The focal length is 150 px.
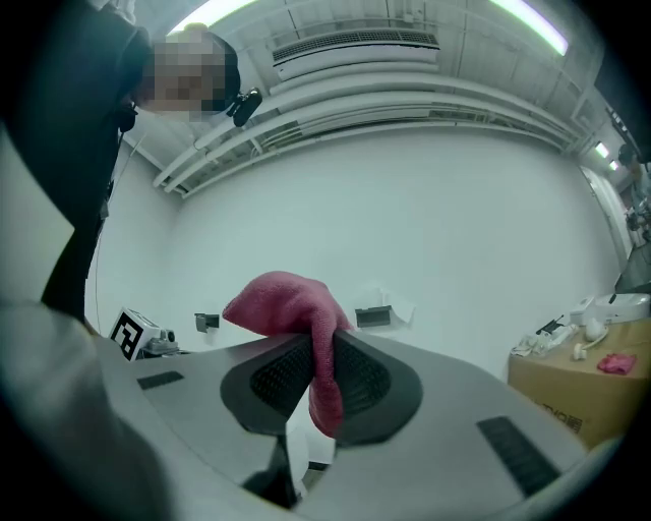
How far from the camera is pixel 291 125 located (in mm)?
1079

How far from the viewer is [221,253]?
108.2cm

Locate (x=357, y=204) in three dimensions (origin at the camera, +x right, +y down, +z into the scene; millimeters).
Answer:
(197, -340, 943)

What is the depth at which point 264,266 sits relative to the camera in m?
0.960

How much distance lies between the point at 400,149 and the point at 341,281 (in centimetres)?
112.4

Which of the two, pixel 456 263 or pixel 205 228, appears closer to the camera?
pixel 456 263

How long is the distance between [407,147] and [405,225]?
2.433 ft

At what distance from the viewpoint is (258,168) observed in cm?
128.3

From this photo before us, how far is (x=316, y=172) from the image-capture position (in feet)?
3.598

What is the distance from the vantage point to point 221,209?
1.241m

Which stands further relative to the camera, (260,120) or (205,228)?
(205,228)

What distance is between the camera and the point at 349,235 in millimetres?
895

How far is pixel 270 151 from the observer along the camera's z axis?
1214mm

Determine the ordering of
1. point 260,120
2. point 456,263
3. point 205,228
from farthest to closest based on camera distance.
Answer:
point 205,228 > point 260,120 > point 456,263

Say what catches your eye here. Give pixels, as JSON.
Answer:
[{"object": "crumpled pink cloth", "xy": [286, 304]}]

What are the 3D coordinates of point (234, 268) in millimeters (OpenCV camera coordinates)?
(-665, 80, 1012)

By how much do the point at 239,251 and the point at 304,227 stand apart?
524mm

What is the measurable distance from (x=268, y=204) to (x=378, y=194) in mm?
811
